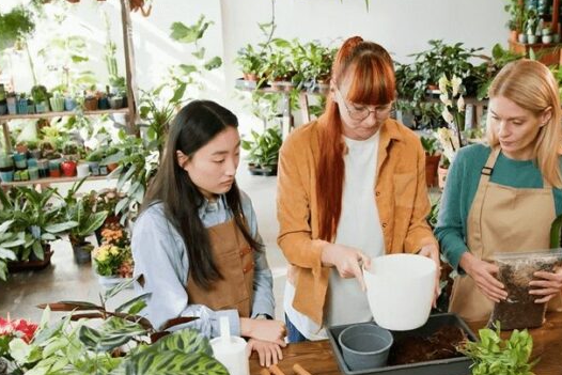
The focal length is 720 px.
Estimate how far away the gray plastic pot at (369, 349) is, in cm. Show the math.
Edges: (337, 339), (393, 339)
Physical span ≈ 13.1 cm
Span in the image = 393 − 337 = 56 px
Depth = focal length × physical span / span in the image = 720 × 13.1 / 56 = 168.4 cm
